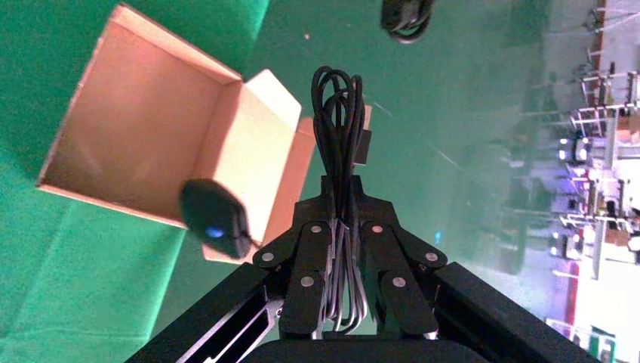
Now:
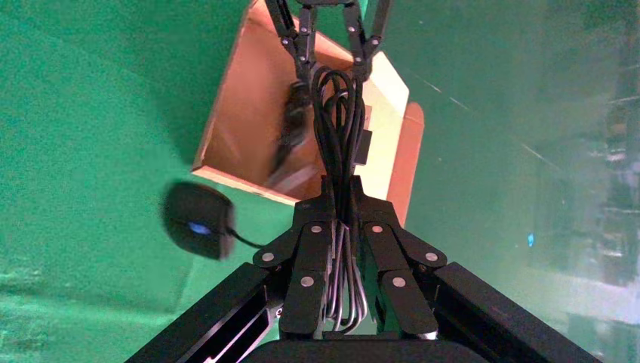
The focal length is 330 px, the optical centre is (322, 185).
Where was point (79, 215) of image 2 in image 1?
out of view
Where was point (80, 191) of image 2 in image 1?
out of view
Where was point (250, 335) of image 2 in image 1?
on the gripper
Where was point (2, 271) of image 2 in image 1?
out of view
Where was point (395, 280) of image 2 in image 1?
on the gripper
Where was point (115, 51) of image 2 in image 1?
out of view
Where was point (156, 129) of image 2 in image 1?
out of view
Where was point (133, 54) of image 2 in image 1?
out of view
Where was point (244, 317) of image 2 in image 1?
on the gripper
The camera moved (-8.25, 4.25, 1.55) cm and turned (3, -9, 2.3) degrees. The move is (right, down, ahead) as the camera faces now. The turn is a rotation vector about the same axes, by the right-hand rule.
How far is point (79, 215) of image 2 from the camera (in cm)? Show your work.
Match in image 1: out of view, so can't triangulate
Depth ≈ 34.6 cm
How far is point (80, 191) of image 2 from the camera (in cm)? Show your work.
Match in image 1: out of view, so can't triangulate
Depth ≈ 34.5 cm
